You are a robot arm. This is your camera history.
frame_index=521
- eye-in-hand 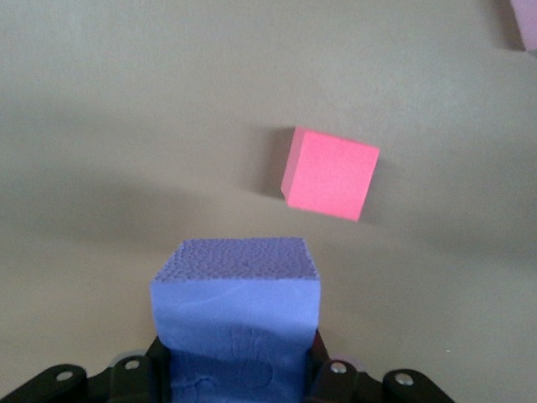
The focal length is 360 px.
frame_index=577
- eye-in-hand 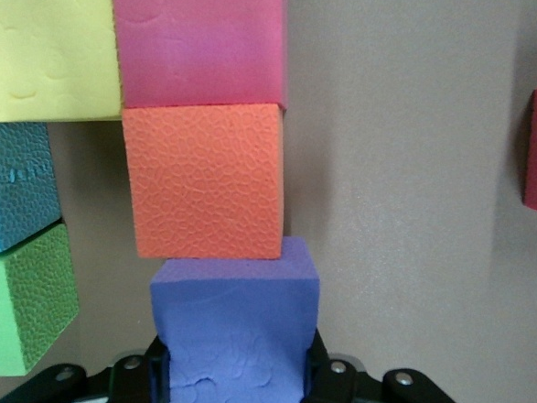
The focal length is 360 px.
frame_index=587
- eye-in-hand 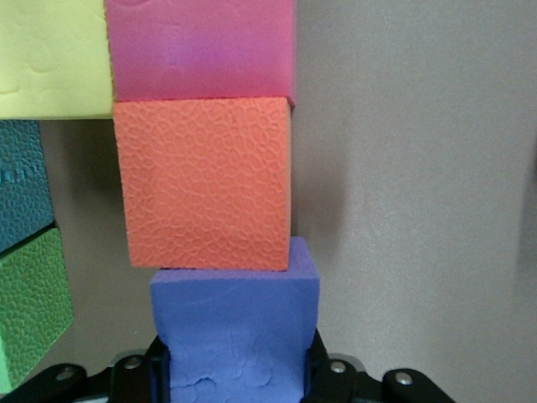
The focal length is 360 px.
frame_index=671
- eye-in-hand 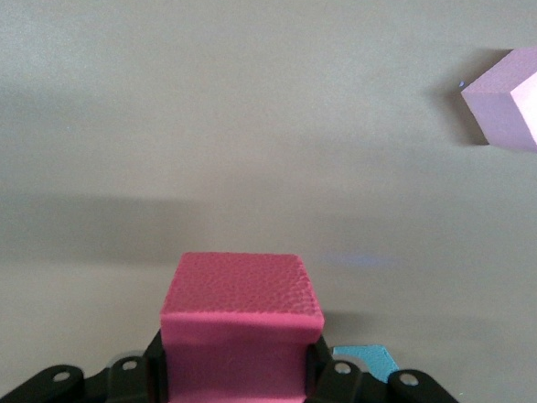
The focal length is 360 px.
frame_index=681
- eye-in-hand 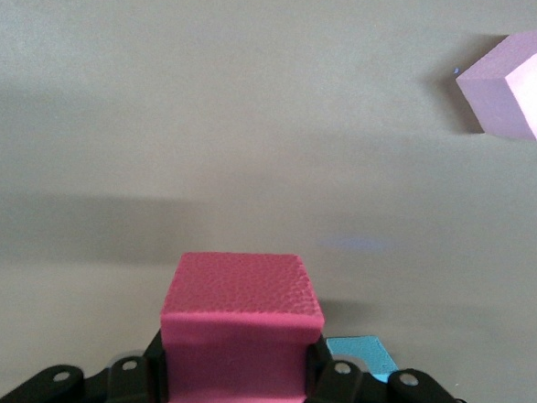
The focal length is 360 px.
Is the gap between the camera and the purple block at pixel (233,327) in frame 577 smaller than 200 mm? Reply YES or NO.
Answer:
YES
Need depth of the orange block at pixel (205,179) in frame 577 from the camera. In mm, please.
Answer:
134 mm
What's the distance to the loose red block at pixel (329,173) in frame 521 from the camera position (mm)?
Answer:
273 mm
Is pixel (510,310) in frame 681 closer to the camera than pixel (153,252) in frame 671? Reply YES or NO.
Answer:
NO
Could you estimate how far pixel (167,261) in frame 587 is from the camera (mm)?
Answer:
126 mm
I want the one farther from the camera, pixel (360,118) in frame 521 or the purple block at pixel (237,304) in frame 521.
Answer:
Pixel (360,118) in frame 521
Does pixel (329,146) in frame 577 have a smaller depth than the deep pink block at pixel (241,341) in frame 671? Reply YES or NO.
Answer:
NO
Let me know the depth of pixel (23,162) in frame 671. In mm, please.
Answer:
297 mm
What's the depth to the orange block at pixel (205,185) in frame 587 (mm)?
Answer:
120 mm
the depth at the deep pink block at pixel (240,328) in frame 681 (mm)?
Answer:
124 mm
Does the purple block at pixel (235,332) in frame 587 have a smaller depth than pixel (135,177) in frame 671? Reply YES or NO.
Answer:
YES
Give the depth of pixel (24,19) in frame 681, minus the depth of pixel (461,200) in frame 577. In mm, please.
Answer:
79 mm
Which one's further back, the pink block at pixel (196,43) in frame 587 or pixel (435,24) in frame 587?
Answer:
Pixel (435,24) in frame 587
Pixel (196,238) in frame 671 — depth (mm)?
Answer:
334 mm
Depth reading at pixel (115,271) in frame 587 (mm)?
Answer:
200 mm
